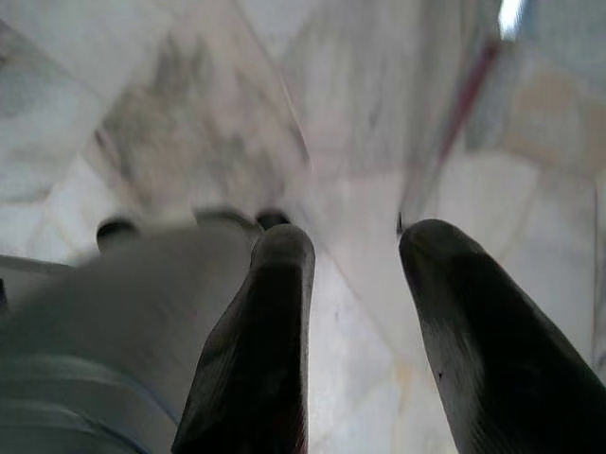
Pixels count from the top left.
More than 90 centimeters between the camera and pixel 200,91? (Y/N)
N
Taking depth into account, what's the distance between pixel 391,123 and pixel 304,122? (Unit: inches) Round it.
around 5 inches
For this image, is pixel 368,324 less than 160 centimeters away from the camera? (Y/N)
Y
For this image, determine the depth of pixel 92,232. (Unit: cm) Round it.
around 64 centimeters
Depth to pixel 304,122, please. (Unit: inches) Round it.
around 23 inches
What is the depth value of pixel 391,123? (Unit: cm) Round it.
around 59 centimeters
